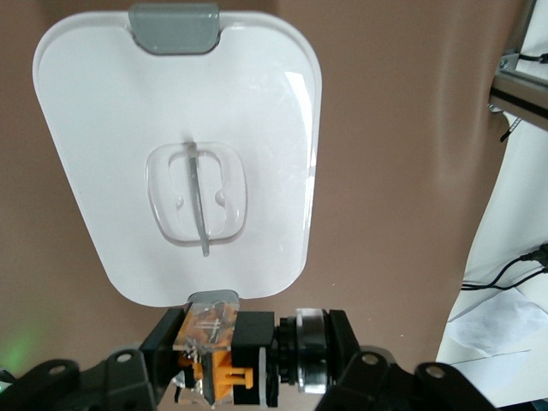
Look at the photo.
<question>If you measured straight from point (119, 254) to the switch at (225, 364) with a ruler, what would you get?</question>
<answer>27.8 centimetres</answer>
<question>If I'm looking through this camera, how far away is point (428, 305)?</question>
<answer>76.4 centimetres</answer>
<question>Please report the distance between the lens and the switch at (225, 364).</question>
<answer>12.9 centimetres</answer>
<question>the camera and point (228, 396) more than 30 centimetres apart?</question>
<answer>no</answer>
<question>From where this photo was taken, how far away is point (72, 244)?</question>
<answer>52.6 centimetres</answer>
